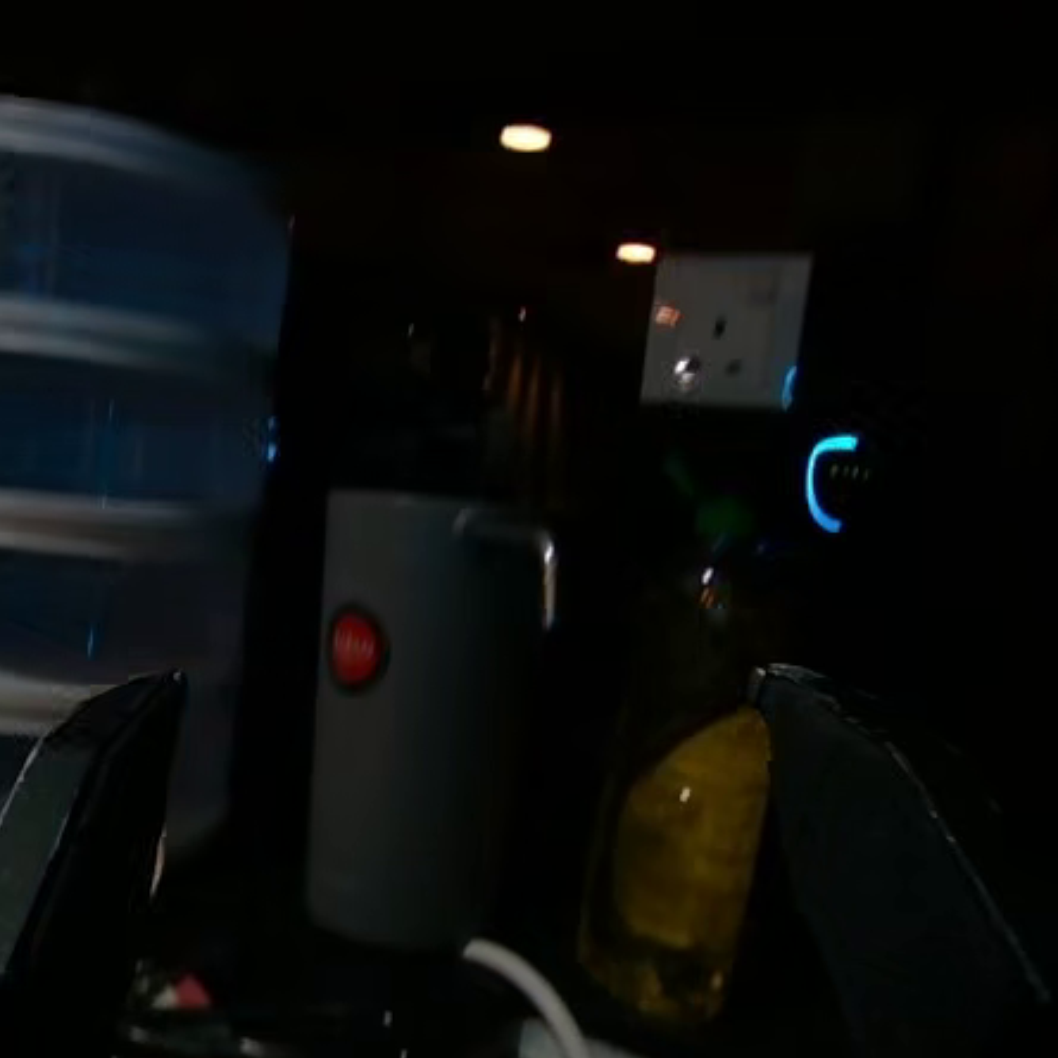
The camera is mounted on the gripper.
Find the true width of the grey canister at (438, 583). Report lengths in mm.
112 millimeters
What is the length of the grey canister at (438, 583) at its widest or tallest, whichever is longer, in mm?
236 millimeters
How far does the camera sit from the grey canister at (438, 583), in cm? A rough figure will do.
48 centimeters
